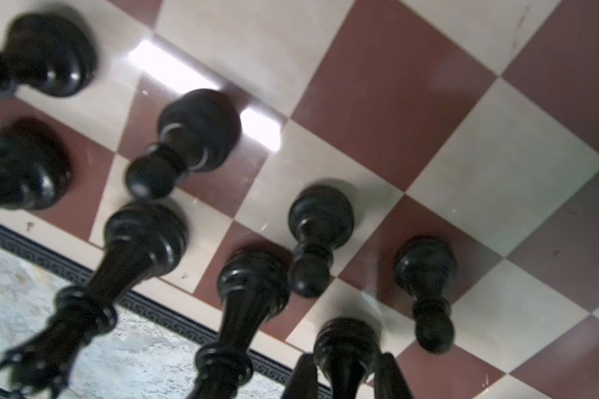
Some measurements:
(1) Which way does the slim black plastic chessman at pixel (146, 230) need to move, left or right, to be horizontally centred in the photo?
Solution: Right.
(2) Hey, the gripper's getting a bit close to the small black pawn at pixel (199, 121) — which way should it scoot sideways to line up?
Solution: Left.
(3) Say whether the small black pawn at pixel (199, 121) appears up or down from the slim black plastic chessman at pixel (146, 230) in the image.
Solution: Up.
